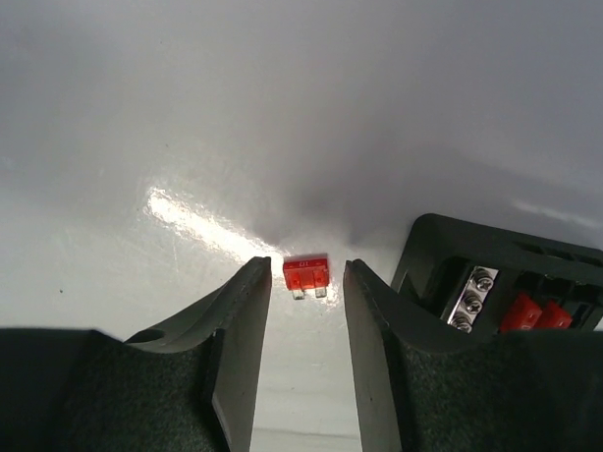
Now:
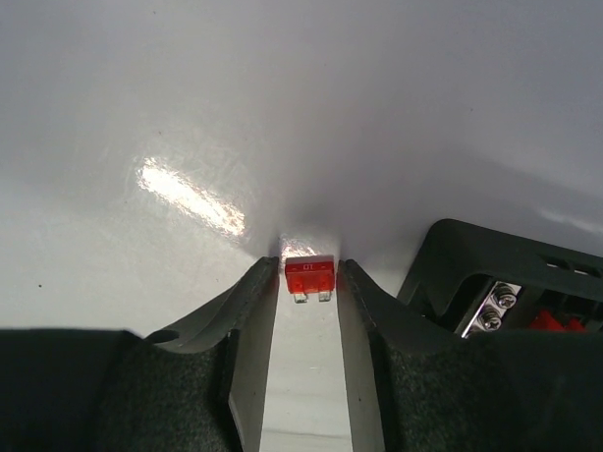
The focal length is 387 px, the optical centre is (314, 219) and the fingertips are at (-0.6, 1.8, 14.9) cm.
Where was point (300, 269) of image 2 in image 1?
[297, 266]
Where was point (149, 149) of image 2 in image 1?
[157, 161]
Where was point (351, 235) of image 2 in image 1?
[342, 232]
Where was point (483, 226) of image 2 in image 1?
[462, 219]
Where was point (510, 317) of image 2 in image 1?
[490, 301]
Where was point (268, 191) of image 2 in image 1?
[265, 194]
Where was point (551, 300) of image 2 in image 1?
[528, 284]
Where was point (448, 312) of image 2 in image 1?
[434, 299]
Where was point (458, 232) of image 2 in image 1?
[439, 225]
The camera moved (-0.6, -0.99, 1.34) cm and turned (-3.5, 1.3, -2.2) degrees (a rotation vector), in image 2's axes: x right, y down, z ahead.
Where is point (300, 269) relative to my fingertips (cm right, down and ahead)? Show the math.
In image 1: (297, 266)
Lens distortion: small
With the camera's turn undone = (297, 266) rotated by (3.5, -1.3, 2.2) degrees = (287, 241)
Parallax in y = 241 − 269 = -28 px
Pixels from centre = 241 − 219 = 22 px
Depth = (focal length × move down − pixels from centre × move ahead) / parallax = (387 × (-0.99) − 22 × 1.34) / (-28) = (-383.13 − 29.48) / (-28) = -412.61 / (-28) = 14.7 cm
Right of the camera = (x − centre x) × depth / focal length = (300 − 314) × 14.7 / 387 = -0.5 cm
Down from the camera = (y − centre y) × depth / focal length = (269 − 219) × 14.7 / 387 = 1.9 cm
From the fingertips = (right, down, depth) − fingertips = (-0.5, 1.9, 14.7) − (-0.6, 1.8, 14.9) = (0.1, 0.1, -0.2) cm
If I closed now, would that point be between the fingertips? yes
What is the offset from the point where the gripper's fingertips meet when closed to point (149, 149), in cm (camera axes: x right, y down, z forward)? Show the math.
In image 1: (157, 161)
Lens distortion: small
With the camera's turn undone = (157, 161) rotated by (3.5, -1.3, 2.2) degrees = (148, 130)
Parallax in y = 130 − 149 = -19 px
Pixels from centre = 130 − 219 = -89 px
Depth = (focal length × move down − pixels from centre × move ahead) / parallax = (387 × (-0.99) − (-89) × 1.34) / (-19) = (-383.13 − (-119.26)) / (-19) = -263.87 / (-19) = 13.9 cm
Right of the camera = (x − centre x) × depth / focal length = (149 − 314) × 13.9 / 387 = -5.9 cm
Down from the camera = (y − centre y) × depth / focal length = (149 − 219) × 13.9 / 387 = -2.5 cm
From the fingertips = (right, down, depth) − fingertips = (-5.9, -2.5, 13.9) − (-0.6, 1.8, 14.9) = (-5.3, -4.3, -1.0) cm
If I closed now, would that point be between the fingertips? no
